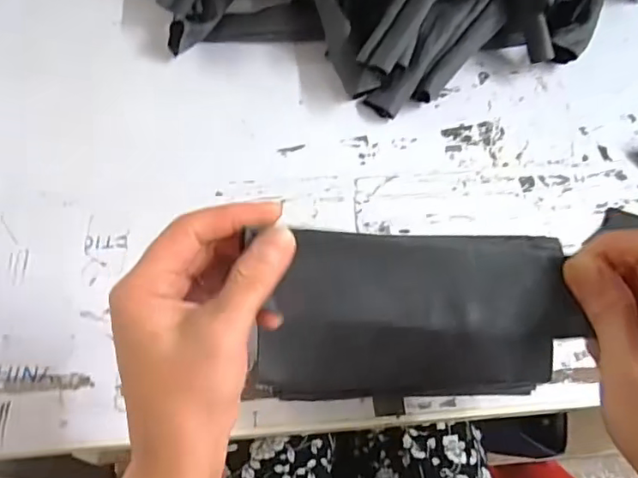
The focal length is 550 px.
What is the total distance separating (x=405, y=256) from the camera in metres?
0.272

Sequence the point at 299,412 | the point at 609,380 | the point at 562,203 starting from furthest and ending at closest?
1. the point at 562,203
2. the point at 299,412
3. the point at 609,380

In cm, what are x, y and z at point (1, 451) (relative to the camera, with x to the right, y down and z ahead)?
(-22.0, 14.8, 38.1)

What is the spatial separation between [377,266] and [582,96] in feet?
1.251

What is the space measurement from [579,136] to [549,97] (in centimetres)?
5.2

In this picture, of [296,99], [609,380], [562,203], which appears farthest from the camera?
[296,99]

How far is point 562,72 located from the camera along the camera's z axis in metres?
0.547

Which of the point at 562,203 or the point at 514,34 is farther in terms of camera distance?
the point at 514,34

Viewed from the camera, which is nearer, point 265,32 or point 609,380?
point 609,380

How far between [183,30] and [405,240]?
369 millimetres

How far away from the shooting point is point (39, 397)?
0.391 meters

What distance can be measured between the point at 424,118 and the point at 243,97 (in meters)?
0.176

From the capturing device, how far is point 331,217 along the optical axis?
0.468 m

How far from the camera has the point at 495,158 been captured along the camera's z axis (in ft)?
1.646

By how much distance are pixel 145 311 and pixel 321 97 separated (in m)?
0.341

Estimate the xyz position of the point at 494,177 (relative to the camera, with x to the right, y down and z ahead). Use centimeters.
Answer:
(15.7, -5.5, 49.1)

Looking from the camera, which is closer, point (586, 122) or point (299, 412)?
point (299, 412)

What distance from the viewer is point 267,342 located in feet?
1.149

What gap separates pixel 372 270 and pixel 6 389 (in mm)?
294

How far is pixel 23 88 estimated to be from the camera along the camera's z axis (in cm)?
52.9

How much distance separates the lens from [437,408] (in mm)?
393

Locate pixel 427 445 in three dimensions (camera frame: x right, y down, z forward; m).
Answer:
(0.103, 0.195, 0.520)

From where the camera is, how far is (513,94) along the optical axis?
0.538 meters
